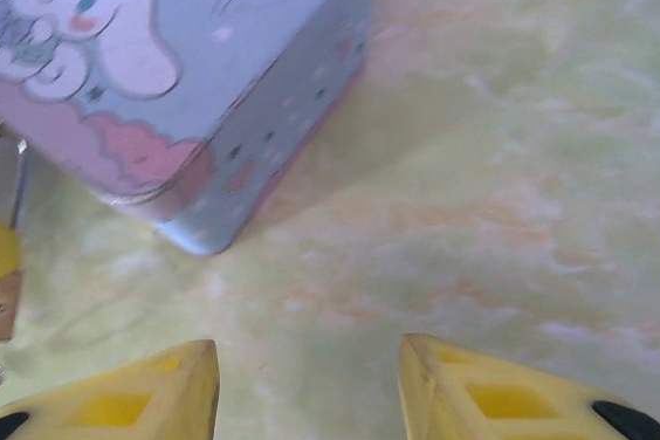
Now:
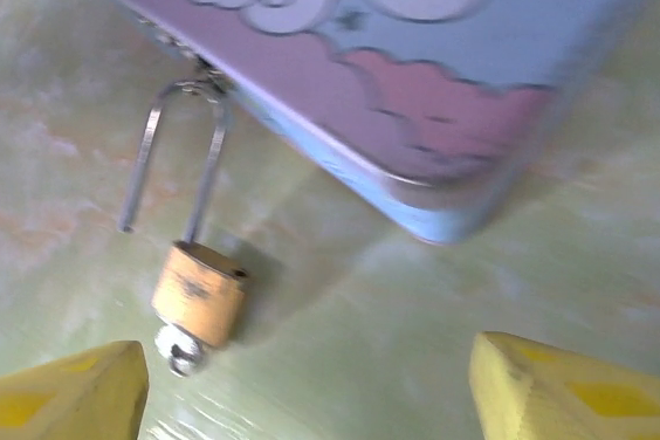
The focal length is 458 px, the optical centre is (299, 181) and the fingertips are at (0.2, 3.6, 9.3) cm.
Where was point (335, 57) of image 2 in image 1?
[82, 118]
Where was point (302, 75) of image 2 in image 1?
[55, 128]
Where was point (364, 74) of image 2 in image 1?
[99, 130]
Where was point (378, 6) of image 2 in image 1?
[113, 85]
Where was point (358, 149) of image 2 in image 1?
[91, 178]
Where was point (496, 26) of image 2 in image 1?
[180, 102]
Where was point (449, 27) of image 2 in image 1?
[154, 101]
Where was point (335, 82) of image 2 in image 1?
[76, 134]
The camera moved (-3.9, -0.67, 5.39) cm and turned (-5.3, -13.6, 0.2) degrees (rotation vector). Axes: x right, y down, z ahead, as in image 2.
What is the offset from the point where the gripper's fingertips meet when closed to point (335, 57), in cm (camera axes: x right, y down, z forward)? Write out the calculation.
Match in image 1: (82, 118)
Lens distortion: small
With the camera's turn undone = (82, 118) rotated by (5.3, 13.6, -0.2) degrees = (201, 81)
Shift in x = 201 - 335 = -134 px
Pixels from centre = 201 - 299 = -98 px
Depth = (focal length × move right - pixels from centre × move ahead) / shift = (458 × (-3.9) - (-98) × 5.39) / (-134) = (-1786.2 - (-528.22)) / (-134) = -1257.98 / (-134) = 9.4 cm
Right of the camera = (x - centre x) × depth / focal length = (335 - 299) × 9.4 / 458 = 0.7 cm
Down from the camera = (y - centre y) × depth / focal length = (57 - 181) × 9.4 / 458 = -2.5 cm
From the fingertips = (right, down, depth) - fingertips = (0.7, -2.5, 9.4) - (0.2, 3.6, 9.3) = (0.5, -6.1, 0.1) cm
Would the fingertips close on that exact spot? no
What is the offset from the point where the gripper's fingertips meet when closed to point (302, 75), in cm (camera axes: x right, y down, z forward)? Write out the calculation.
Match in image 1: (55, 128)
Lens distortion: small
With the camera's turn undone = (55, 128) rotated by (5.3, 13.6, -0.2) degrees = (178, 92)
Shift in x = 178 - 302 = -124 px
Pixels from centre = 178 - 299 = -121 px
Depth = (focal length × move right - pixels from centre × move ahead) / shift = (458 × (-3.9) - (-121) × 5.39) / (-124) = (-1786.2 - (-652.19)) / (-124) = -1134.01 / (-124) = 9.1 cm
Right of the camera = (x - centre x) × depth / focal length = (302 - 299) × 9.1 / 458 = 0.1 cm
Down from the camera = (y - centre y) × depth / focal length = (75 - 181) × 9.1 / 458 = -2.1 cm
From the fingertips = (right, down, depth) - fingertips = (0.1, -2.1, 9.1) - (0.2, 3.6, 9.3) = (-0.1, -5.7, -0.2) cm
Would the fingertips close on that exact spot? no
